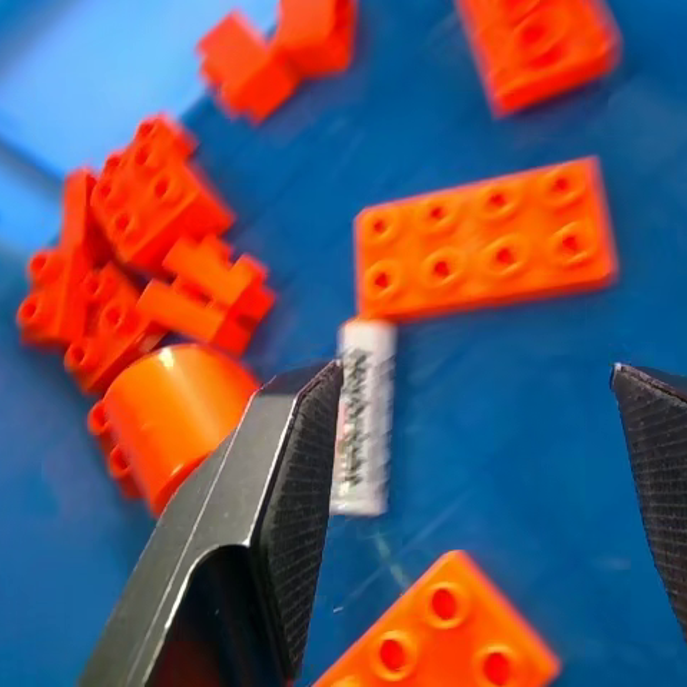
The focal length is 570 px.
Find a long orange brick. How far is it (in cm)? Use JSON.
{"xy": [487, 255], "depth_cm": 13.3}
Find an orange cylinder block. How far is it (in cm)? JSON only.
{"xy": [171, 420], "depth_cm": 12.9}
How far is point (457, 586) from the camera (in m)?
0.114
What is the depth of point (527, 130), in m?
0.147
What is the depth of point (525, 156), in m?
0.146
